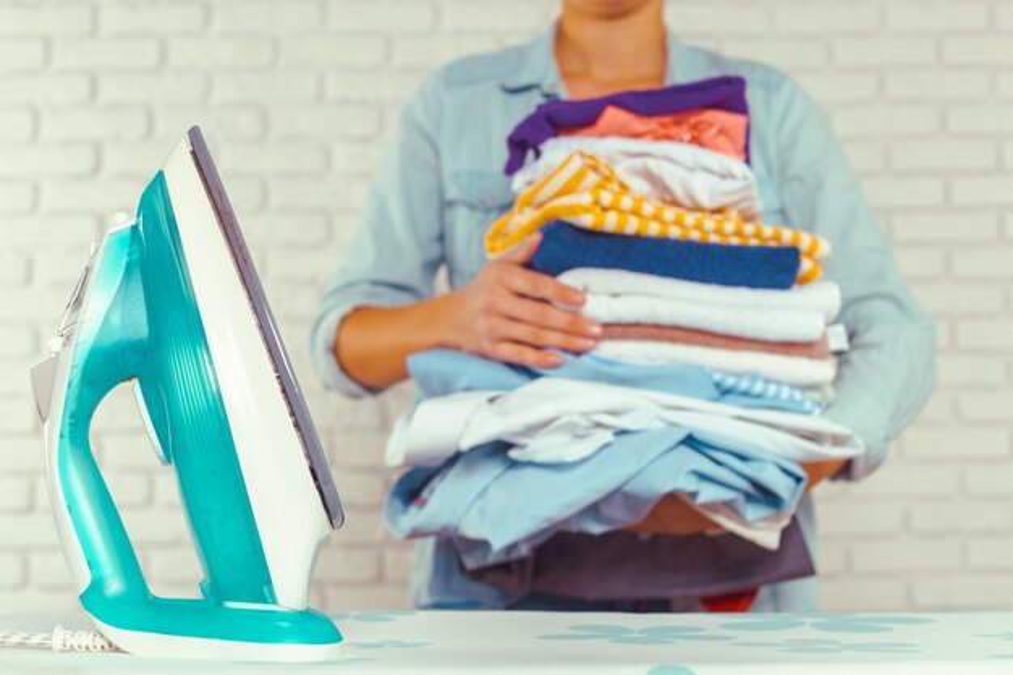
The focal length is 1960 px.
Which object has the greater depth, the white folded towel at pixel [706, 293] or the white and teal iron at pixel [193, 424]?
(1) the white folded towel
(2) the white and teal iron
1

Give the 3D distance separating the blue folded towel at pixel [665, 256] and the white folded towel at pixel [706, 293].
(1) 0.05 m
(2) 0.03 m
1

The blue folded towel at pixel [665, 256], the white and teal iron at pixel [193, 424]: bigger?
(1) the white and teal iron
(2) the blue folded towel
1

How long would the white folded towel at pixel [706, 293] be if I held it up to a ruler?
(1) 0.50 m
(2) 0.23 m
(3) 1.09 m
2

